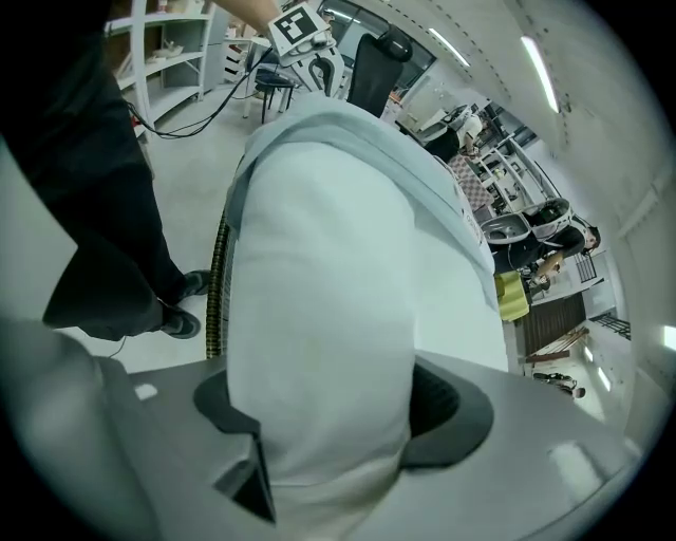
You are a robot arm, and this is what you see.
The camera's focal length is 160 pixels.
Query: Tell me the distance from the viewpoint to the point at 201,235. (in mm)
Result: Close to 721 mm.
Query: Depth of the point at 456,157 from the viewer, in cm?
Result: 165.0 cm.
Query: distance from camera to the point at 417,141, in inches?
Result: Maybe 35.4 in.
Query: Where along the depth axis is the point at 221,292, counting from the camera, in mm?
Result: About 160 mm.
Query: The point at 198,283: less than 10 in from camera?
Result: no
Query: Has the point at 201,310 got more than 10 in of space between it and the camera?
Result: yes
